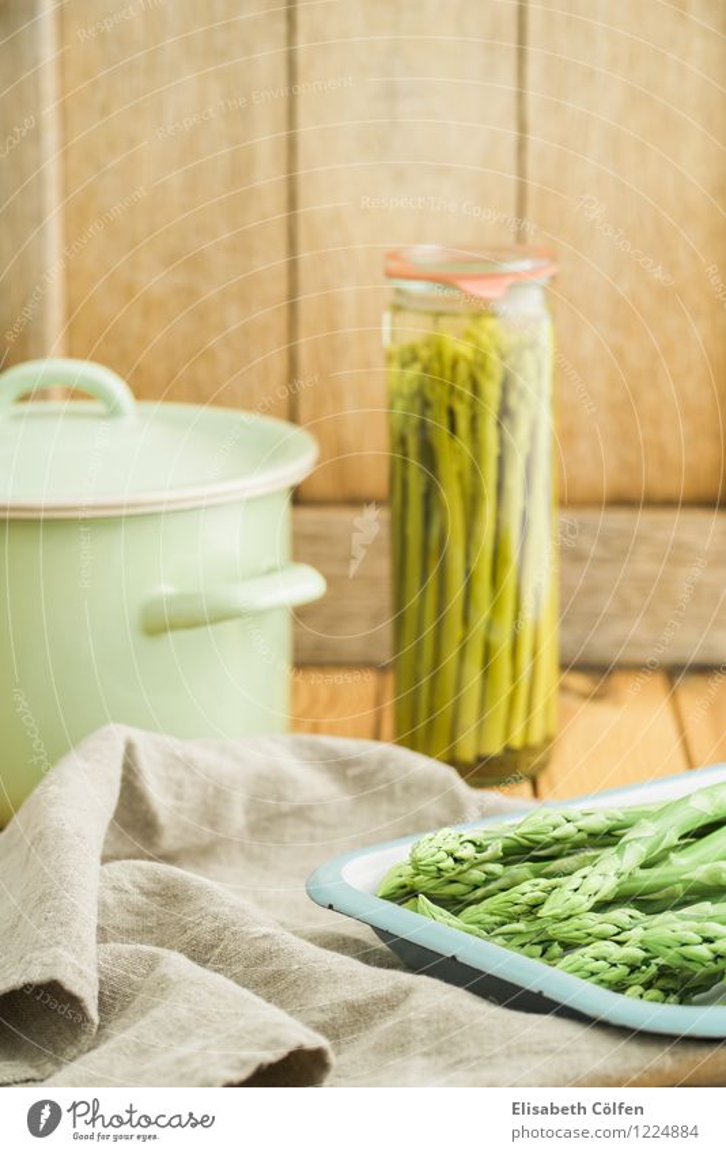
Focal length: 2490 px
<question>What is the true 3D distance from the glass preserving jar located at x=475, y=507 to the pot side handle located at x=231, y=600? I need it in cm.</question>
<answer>10.8 cm.</answer>
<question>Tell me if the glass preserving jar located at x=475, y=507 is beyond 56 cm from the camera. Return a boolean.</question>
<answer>True</answer>
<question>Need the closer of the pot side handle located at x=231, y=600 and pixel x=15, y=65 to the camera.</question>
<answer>The pot side handle located at x=231, y=600.</answer>
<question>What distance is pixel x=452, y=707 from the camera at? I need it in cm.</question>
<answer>99.9 cm.</answer>
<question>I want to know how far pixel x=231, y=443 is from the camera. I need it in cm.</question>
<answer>99.9 cm.</answer>
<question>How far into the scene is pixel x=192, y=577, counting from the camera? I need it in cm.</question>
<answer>96.0 cm.</answer>
